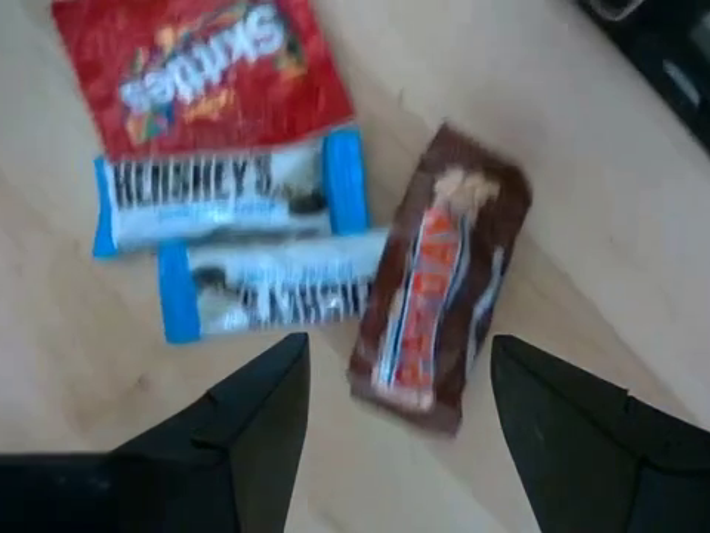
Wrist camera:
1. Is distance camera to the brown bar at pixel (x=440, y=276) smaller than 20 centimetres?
Yes.
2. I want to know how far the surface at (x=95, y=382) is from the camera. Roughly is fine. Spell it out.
Seventeen centimetres.
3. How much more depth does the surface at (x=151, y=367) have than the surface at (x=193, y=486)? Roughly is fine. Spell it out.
Twelve centimetres.
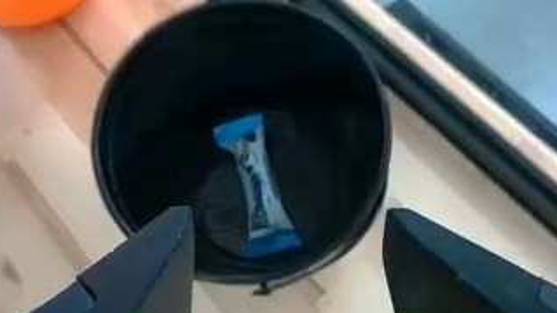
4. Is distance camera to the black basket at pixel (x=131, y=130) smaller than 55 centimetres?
Yes.
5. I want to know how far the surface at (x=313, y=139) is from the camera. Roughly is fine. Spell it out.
Thirty-seven centimetres.
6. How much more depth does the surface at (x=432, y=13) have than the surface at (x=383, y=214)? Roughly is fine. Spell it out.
Ninety-seven centimetres.
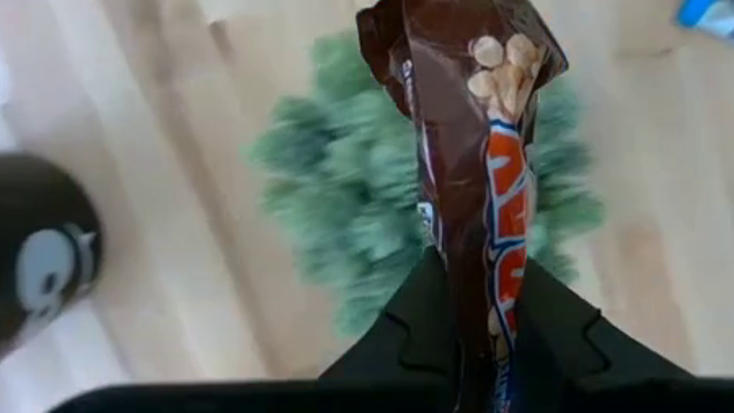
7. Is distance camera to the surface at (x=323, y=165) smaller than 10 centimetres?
No.
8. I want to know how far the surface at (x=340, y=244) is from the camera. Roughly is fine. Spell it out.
Twenty centimetres.
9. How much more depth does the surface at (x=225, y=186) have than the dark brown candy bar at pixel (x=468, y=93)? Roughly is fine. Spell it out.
Twenty-six centimetres.
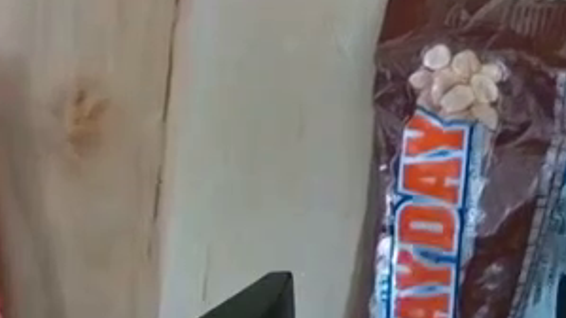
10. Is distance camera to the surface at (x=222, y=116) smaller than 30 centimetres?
Yes.
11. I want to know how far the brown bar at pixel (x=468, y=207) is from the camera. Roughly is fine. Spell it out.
Twelve centimetres.
